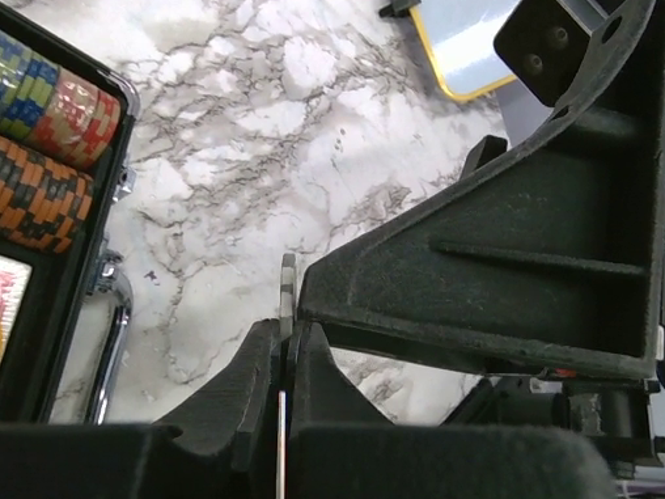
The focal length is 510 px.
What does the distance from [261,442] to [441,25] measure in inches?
21.19

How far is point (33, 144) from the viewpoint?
0.719ft

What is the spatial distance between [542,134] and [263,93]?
0.281 metres

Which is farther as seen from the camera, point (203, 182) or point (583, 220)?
point (203, 182)

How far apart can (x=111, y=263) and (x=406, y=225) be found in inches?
6.29

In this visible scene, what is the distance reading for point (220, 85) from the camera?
0.351 metres

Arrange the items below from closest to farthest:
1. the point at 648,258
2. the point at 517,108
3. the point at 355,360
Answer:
the point at 648,258, the point at 355,360, the point at 517,108

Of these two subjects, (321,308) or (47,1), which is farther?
(47,1)

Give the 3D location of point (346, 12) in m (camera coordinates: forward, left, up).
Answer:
(0.486, -0.012, 0.220)

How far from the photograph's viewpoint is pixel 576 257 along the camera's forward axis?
0.442 ft

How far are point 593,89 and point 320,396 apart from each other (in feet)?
0.346

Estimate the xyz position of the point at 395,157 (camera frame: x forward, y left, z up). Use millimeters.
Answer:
(498, -60, 87)

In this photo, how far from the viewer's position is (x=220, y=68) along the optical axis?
0.354 metres

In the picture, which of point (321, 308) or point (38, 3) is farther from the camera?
point (38, 3)

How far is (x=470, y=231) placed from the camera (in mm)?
132

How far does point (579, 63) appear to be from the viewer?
0.666 ft

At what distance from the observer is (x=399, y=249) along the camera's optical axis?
13.0 centimetres

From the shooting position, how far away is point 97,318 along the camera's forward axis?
25.3 centimetres

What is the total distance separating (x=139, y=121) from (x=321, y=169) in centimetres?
15.5

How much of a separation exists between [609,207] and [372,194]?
322 mm

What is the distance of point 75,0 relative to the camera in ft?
0.928

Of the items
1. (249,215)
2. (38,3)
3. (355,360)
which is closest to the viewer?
(38,3)

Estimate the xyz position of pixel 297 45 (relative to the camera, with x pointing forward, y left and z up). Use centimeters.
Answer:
(42.2, 2.8, 16.6)
